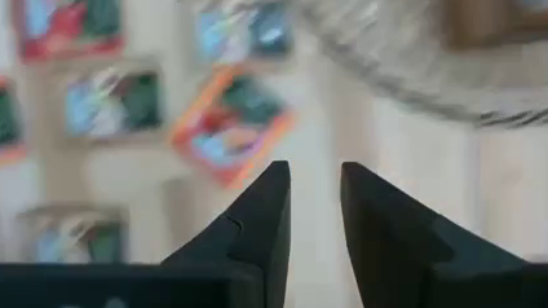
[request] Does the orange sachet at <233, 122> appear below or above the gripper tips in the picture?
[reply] Above
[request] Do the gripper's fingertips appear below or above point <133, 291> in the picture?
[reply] Above
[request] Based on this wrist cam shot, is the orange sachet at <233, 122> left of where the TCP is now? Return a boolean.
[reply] True
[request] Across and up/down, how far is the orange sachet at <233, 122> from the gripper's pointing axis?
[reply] Left 4.2 cm and down 6.9 cm
